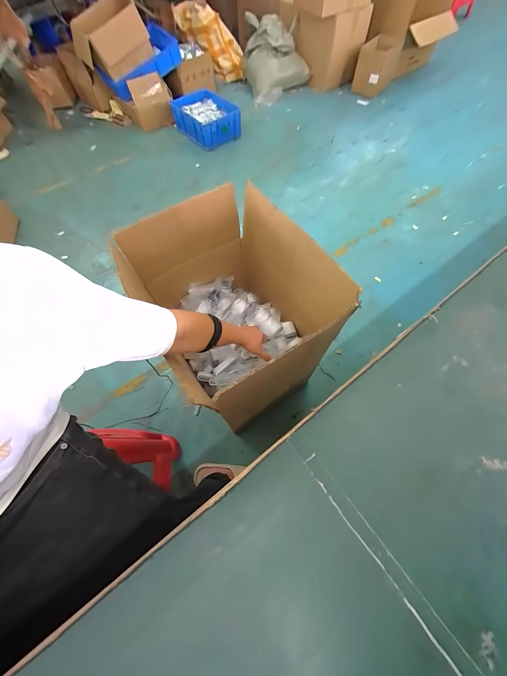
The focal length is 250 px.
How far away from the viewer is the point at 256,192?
2.127ft

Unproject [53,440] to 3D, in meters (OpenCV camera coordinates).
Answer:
(-0.340, 0.175, 0.419)

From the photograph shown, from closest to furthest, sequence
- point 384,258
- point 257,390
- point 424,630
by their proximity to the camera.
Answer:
point 424,630, point 257,390, point 384,258

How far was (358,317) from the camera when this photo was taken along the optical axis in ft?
3.885

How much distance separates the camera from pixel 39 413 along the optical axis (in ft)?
0.879

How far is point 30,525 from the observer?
14.10 inches

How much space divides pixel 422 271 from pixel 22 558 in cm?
170.7

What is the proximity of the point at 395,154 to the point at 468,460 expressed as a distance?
2.152 m

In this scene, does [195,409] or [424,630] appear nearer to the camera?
[424,630]

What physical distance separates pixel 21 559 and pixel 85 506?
9.0cm

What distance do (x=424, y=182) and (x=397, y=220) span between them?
454 millimetres

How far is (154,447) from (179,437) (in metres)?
0.188

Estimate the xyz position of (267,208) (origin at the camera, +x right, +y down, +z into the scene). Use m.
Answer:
(0.038, -0.344, 0.654)

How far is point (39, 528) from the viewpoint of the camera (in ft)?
1.177

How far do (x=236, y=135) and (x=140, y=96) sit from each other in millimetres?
795

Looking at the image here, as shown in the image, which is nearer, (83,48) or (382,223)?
(382,223)

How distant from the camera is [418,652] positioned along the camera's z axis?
7.40 inches

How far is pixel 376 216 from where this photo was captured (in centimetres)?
144.4

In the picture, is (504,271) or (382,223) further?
(382,223)

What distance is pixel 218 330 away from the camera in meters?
0.495

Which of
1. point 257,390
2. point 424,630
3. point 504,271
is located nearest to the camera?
point 424,630

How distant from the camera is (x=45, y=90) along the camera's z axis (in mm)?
1815

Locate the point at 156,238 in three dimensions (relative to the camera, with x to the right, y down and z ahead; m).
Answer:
(-0.264, -0.269, 0.670)
